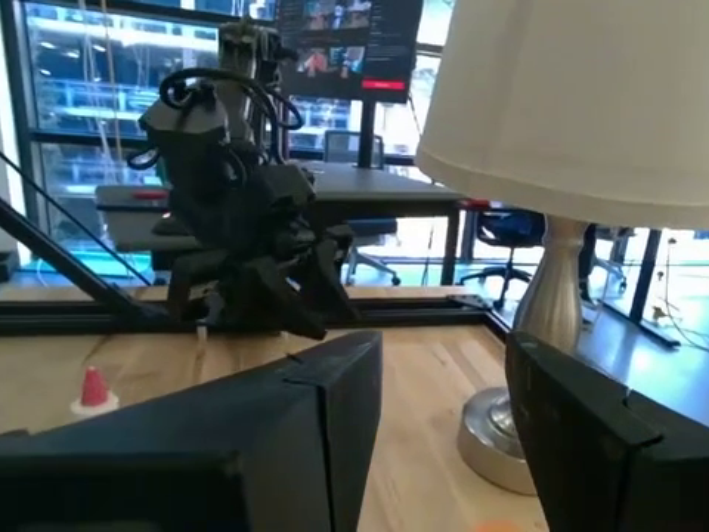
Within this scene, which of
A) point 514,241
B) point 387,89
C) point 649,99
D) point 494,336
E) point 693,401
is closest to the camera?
point 649,99

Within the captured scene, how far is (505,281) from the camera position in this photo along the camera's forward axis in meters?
3.18

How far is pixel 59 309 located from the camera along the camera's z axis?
664 mm

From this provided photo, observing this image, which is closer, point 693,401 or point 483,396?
point 483,396

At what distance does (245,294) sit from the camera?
38.4 centimetres

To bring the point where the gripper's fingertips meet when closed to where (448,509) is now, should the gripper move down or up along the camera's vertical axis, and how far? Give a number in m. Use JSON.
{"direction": "down", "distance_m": 0.174}

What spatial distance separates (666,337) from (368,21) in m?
2.60

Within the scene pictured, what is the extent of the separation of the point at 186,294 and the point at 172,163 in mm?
109

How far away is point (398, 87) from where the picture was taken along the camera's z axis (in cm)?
105.3

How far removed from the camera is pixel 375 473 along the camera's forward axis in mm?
409

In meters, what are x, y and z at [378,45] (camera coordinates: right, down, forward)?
(0.057, -0.499, 1.079)

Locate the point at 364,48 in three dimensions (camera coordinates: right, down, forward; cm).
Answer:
(2.5, -50.3, 110.6)

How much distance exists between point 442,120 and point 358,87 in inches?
33.91

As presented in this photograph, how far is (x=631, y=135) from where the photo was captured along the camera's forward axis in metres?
0.24

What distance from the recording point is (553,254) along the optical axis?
37.3 cm

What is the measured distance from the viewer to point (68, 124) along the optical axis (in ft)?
10.38

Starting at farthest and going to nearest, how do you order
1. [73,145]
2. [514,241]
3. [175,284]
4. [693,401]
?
1. [73,145]
2. [514,241]
3. [693,401]
4. [175,284]

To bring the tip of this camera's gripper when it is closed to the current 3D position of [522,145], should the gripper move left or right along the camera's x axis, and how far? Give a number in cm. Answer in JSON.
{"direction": "right", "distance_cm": 7.4}

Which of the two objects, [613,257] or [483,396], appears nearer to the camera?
[483,396]

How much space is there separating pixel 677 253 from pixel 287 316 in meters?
4.45

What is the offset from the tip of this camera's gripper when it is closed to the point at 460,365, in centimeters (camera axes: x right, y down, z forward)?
(11.4, 10.9, 49.4)

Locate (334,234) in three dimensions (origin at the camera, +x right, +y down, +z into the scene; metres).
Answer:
(-0.017, -0.029, 0.446)

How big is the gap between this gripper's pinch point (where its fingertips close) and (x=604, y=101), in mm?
203

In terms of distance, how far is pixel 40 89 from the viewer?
309.4 cm

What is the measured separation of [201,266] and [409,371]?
0.31m

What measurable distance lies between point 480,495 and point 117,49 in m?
3.46

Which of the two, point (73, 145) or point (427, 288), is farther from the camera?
point (73, 145)
